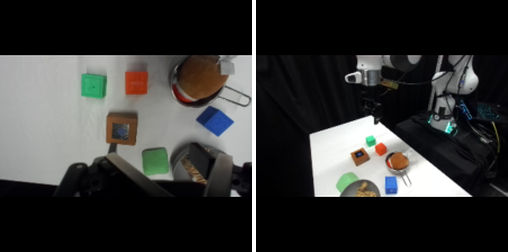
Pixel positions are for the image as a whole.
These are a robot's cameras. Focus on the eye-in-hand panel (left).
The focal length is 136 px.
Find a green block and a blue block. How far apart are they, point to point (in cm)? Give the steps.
Green block: pixel (93, 86), depth ≈ 35.0 cm
Blue block: pixel (215, 120), depth ≈ 36.1 cm
Offset across the image ≈ 33.2 cm
Depth offset = 36.1 − 35.0 = 1.1 cm
Straight-line distance = √(offset across the image² + depth offset²) = √(33.2² + 1.1²) = 33.2 cm
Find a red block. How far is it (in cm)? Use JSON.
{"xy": [136, 82], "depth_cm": 33.7}
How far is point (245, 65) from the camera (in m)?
0.359
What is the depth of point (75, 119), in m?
0.433
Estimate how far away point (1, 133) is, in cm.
46.2
